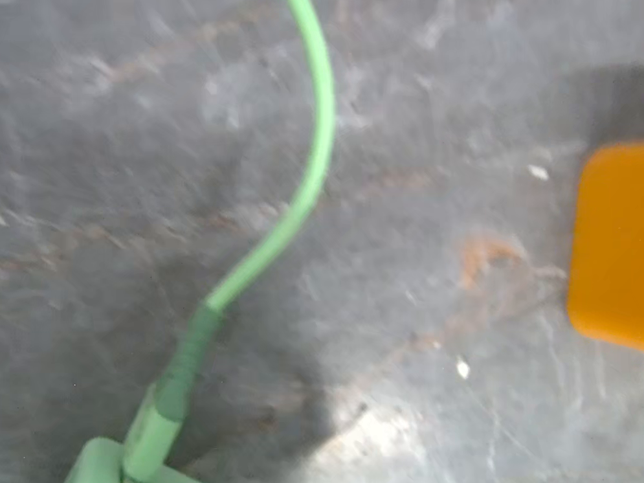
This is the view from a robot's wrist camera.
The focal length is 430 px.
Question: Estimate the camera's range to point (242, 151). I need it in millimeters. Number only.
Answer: 102

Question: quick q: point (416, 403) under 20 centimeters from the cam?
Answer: yes

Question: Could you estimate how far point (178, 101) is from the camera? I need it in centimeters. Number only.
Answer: 10

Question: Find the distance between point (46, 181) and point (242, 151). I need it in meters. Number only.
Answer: 0.05

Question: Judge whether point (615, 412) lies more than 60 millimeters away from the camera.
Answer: yes

